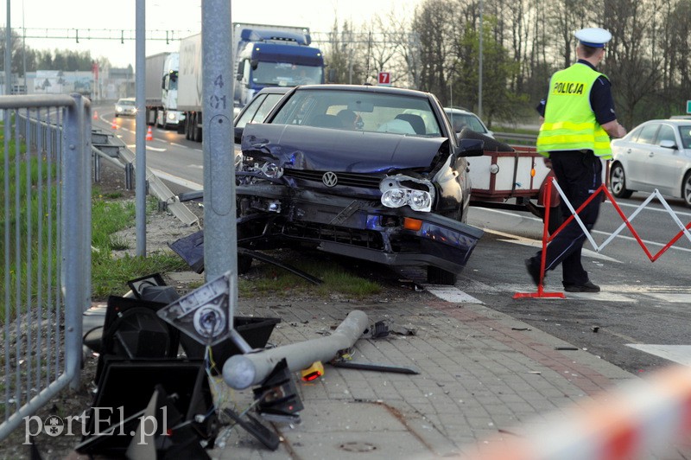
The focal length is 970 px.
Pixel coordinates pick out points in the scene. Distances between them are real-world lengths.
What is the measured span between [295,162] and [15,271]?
3905mm

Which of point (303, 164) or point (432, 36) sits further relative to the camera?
point (432, 36)

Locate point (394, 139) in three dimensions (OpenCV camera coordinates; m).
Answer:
(0.39, -0.72, 7.68)

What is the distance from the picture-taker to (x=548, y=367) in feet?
17.3

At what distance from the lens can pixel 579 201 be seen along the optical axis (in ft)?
26.7

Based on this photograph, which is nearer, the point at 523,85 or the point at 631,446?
the point at 631,446

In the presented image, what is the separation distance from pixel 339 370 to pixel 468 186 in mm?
4119

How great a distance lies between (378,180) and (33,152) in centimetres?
355

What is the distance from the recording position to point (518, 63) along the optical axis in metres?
56.2

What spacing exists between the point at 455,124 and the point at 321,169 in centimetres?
1492

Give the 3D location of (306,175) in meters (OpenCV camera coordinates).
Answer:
(-0.31, -0.42, 7.51)

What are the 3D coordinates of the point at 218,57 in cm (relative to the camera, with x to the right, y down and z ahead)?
(-74, -100, 563)

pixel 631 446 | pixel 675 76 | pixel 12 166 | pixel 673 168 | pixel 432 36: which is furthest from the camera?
pixel 432 36

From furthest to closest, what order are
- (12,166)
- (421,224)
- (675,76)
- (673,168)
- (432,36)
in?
(432,36) → (675,76) → (673,168) → (421,224) → (12,166)

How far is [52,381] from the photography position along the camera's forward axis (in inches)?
169

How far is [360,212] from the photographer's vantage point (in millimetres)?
7281

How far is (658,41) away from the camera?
45250 millimetres

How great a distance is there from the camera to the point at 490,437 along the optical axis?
402 centimetres

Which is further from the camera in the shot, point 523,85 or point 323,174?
point 523,85

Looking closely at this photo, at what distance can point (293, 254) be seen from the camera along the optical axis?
9.02 metres

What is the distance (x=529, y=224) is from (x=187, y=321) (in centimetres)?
1095

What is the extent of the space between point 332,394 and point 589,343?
223 cm

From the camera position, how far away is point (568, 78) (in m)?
8.16
